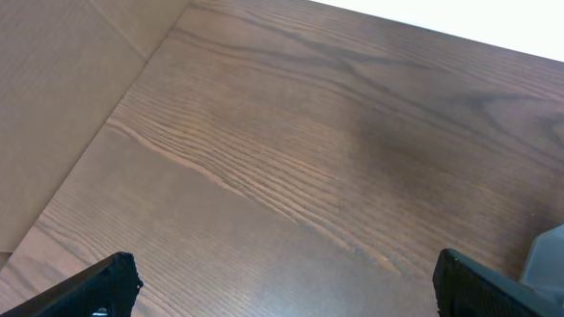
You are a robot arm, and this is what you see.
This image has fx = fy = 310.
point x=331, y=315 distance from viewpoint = 37 centimeters.
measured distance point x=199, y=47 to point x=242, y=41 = 8 centimeters.
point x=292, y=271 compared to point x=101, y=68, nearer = Point x=292, y=271.
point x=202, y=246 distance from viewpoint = 43 centimeters.
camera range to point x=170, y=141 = 50 centimeters.
